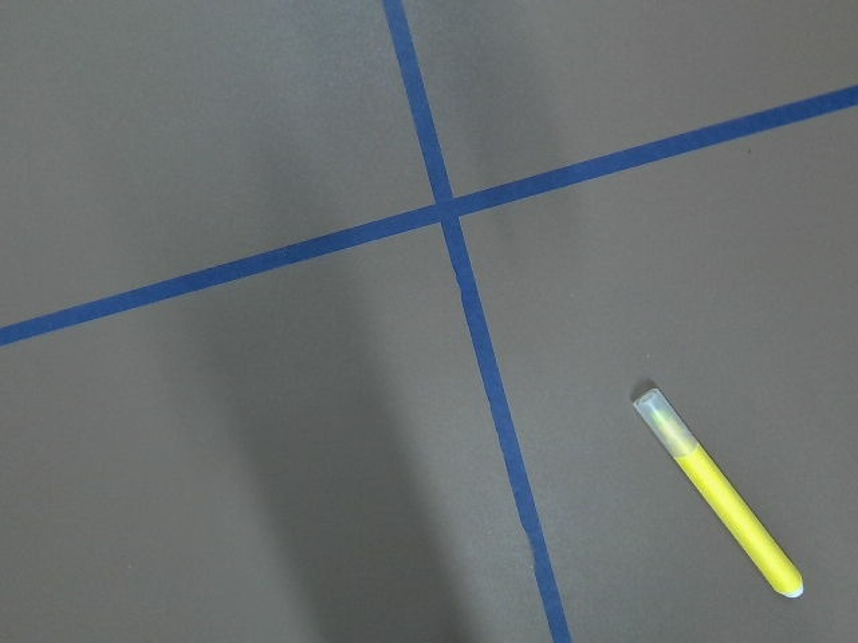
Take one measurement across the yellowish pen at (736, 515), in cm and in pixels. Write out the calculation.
Physical size ≈ 14.1 cm
Endpoints: (643, 394), (798, 595)
Size in the image = sqrt((798 - 643)^2 + (595 - 394)^2) = 254 px
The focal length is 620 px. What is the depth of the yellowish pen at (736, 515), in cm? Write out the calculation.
Depth = focal length * physical size / size in the image = 620 * 14.1 / 254 = 34.4 cm
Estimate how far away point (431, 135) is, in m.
0.334
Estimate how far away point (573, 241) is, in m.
0.334
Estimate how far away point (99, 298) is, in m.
0.352
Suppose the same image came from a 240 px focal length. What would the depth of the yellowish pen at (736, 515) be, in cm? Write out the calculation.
Depth = focal length * physical size / size in the image = 240 * 14.1 / 254 = 13.3 cm
